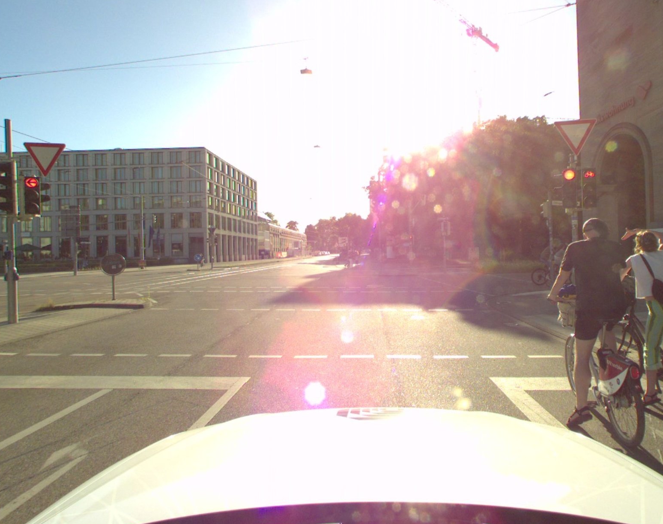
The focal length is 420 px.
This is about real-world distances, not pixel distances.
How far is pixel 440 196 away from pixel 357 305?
108 ft

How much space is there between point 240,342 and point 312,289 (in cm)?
995

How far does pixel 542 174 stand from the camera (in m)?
40.9

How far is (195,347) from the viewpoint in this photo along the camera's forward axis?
23.2ft

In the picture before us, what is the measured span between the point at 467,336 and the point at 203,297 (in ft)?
33.3

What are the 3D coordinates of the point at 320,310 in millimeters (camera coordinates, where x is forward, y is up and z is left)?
(11361, -1283, 270)

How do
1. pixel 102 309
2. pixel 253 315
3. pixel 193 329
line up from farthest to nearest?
pixel 102 309 > pixel 253 315 > pixel 193 329

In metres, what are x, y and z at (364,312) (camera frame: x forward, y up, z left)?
(10.68, -1.29, -0.88)

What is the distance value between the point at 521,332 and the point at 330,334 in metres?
3.70

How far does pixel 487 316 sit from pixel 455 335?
2.63 m

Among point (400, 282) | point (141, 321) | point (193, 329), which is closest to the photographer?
point (193, 329)

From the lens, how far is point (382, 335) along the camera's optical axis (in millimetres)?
7739

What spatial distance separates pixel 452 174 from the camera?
4214cm

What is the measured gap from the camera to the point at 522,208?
41540mm

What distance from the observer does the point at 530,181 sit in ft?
132

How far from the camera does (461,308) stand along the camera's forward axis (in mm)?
11226

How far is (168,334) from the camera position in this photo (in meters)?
8.32

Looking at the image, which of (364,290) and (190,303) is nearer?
(190,303)

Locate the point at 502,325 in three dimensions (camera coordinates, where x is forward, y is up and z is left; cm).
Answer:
(860, -133, -365)

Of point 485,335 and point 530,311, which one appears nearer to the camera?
point 485,335

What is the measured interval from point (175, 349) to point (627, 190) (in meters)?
14.0

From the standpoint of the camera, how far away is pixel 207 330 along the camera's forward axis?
339 inches

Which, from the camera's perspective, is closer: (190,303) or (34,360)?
(34,360)
